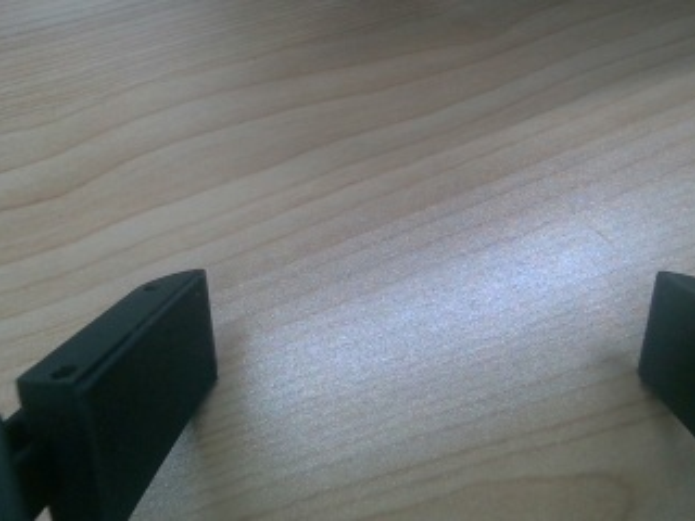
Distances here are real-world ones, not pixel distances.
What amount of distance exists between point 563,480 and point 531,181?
0.086m

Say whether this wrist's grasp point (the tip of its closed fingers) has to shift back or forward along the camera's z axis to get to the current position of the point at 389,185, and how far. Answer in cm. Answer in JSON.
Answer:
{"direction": "forward", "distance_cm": 3.5}

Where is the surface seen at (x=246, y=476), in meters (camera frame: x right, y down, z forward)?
(-0.023, 0.050, 0.110)

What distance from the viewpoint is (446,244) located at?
13.5 cm

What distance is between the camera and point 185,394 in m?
0.088

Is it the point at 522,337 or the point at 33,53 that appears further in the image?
the point at 33,53

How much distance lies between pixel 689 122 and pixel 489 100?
6.7 cm

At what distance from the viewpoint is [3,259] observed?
14.6 centimetres

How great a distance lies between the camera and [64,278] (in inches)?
5.54

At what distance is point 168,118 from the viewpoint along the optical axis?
169mm

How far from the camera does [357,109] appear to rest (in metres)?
0.164

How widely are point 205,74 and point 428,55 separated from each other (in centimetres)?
8.3

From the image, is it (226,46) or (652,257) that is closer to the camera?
(652,257)

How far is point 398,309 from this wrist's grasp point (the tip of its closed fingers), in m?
0.016

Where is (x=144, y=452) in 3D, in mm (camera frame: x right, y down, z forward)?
(-31, 29, 75)

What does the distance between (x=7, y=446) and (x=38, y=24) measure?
20.5 cm

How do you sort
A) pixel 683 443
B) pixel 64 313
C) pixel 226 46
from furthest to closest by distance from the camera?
1. pixel 226 46
2. pixel 64 313
3. pixel 683 443

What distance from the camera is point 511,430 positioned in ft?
0.358

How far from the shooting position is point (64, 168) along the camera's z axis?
16.1 centimetres

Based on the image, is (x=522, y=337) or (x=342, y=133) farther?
(x=342, y=133)

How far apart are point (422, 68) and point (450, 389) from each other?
0.117m

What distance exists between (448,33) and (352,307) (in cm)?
11.9

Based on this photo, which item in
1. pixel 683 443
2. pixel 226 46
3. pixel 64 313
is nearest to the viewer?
pixel 683 443

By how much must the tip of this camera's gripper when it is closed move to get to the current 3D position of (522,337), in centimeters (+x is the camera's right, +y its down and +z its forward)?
(2.6, 1.2, 0.7)

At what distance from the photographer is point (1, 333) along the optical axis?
13.4 cm

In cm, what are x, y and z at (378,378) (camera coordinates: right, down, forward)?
(0.8, 3.0, 11.8)

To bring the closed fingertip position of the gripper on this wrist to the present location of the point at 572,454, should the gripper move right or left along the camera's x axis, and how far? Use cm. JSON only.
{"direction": "right", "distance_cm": 3.3}
